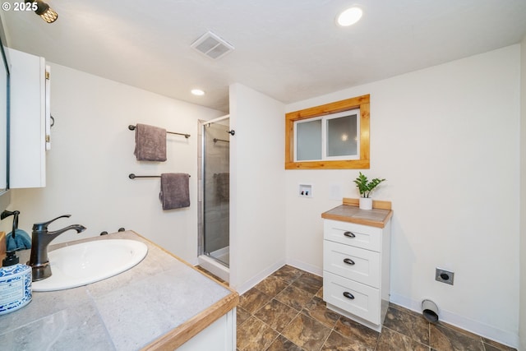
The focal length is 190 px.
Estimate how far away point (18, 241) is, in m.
0.977
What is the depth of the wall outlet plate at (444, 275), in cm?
163.7
